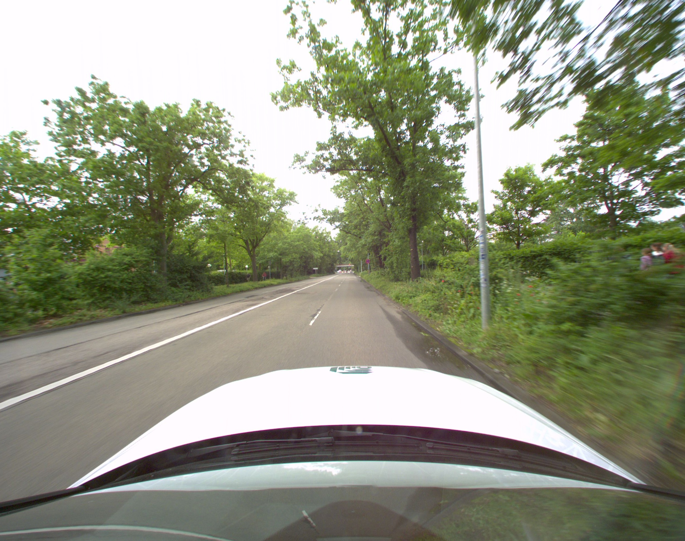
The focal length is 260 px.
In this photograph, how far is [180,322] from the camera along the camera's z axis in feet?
27.1

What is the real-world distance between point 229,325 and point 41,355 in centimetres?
359

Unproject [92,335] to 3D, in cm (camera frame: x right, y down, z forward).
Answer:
(-720, 184, 725)

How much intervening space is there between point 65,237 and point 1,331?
30.8 feet

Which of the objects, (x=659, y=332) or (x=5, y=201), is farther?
(x=5, y=201)

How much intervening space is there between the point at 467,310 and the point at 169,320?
9607mm

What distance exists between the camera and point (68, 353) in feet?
17.6

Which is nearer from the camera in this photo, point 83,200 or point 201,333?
point 201,333

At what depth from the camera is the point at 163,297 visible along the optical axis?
15.2m

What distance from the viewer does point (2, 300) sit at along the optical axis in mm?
8350

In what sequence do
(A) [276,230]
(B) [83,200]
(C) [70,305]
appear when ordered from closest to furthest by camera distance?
1. (C) [70,305]
2. (B) [83,200]
3. (A) [276,230]

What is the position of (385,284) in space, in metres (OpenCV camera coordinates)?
(2.68, 1.04, 17.97)

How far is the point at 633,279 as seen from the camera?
3083 mm

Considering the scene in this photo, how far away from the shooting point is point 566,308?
352 cm

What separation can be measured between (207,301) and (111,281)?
5550mm

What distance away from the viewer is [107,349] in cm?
545

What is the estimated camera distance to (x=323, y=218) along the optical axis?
1312 inches

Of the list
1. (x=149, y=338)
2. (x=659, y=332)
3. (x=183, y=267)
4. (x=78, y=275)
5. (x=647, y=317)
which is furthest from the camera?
(x=183, y=267)

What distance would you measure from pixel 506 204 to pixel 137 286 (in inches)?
980

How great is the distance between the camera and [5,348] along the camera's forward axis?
21.1 ft

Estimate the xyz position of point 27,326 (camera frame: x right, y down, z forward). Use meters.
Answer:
(-10.58, 1.88, 8.47)

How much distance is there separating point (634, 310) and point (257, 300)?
1389 centimetres
